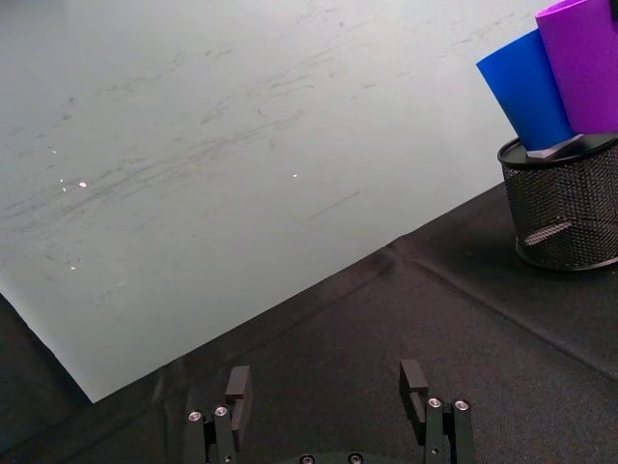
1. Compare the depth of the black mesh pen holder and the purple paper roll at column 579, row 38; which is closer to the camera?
purple paper roll
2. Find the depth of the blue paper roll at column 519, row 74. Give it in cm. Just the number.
26.1
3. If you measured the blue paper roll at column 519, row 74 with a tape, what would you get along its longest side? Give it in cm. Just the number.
8.0
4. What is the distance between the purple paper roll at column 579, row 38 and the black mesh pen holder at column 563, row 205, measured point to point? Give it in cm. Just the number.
11.1
